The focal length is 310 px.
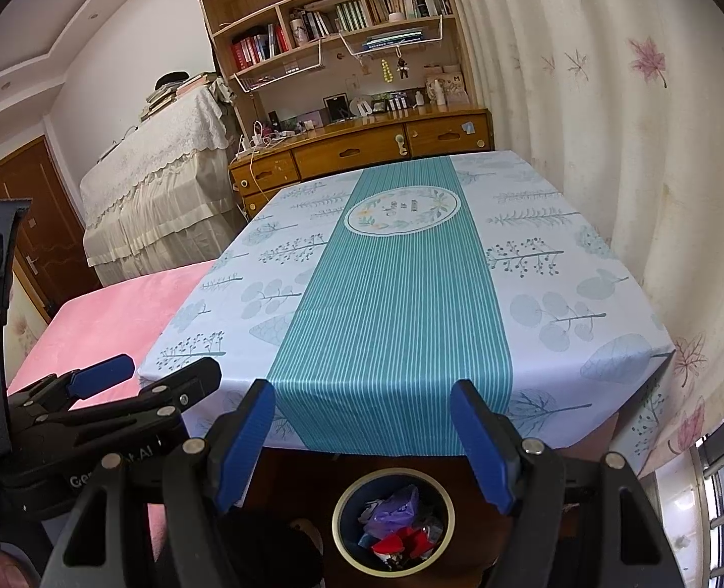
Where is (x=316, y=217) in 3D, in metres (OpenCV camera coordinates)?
(-0.088, -0.149, 0.588)

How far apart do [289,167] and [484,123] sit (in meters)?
0.841

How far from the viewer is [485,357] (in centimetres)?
25.0

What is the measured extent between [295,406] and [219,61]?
1.689 meters

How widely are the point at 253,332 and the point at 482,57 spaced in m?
1.216

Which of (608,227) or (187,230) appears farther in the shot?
(187,230)

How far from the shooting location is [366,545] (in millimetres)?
523

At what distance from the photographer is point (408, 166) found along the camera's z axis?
719 millimetres

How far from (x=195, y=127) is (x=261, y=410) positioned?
5.349 ft

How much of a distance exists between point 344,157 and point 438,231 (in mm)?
929

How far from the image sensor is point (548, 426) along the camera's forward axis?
0.254 metres

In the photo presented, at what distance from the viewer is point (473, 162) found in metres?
0.653

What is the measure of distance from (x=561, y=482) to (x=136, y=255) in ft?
6.908

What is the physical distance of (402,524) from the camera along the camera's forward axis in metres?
0.495

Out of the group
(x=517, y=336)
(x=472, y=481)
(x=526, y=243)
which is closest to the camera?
(x=517, y=336)

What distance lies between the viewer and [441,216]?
468mm

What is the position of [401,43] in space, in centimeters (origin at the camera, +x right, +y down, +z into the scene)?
(17.1, -109.2, 101.1)

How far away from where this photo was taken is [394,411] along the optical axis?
26.9cm

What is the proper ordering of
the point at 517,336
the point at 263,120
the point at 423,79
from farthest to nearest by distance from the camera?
1. the point at 263,120
2. the point at 423,79
3. the point at 517,336

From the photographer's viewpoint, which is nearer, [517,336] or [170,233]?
[517,336]

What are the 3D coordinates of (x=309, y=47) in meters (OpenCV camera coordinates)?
(-0.246, -1.160, 1.097)

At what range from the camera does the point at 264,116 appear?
1.492 meters

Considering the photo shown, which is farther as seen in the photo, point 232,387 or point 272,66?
point 272,66
